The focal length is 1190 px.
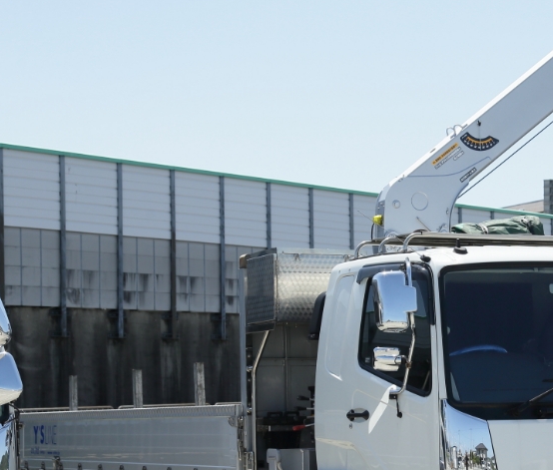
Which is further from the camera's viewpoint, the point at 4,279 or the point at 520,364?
the point at 4,279

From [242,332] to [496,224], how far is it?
6.86ft

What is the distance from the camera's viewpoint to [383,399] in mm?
7412

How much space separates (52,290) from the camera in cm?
2683

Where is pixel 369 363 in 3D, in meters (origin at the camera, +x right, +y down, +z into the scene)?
(0.60, 0.83, 7.65)

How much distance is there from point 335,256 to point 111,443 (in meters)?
3.21

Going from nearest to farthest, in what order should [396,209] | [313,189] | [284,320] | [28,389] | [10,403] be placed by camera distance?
1. [10,403]
2. [284,320]
3. [396,209]
4. [28,389]
5. [313,189]

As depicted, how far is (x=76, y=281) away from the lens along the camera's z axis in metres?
27.3

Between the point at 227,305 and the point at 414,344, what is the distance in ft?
74.1

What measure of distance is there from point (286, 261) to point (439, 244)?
1254 millimetres

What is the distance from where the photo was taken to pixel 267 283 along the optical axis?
9008 mm

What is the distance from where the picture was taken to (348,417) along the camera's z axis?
7.79 m

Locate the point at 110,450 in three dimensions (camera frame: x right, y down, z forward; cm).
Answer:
(-153, 198, 1088)

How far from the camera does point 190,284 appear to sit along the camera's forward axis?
29.3 meters

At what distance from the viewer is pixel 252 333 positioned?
361 inches

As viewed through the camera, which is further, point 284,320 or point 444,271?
point 284,320

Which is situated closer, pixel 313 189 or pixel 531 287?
pixel 531 287

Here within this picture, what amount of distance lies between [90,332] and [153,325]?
1.77 meters

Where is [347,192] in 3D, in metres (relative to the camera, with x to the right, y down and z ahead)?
(1.93, -1.16, 32.26)

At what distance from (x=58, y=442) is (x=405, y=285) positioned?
617cm

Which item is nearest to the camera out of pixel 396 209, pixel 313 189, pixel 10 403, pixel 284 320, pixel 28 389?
pixel 10 403

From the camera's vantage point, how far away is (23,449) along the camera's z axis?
13041mm

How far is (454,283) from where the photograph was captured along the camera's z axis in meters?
7.20
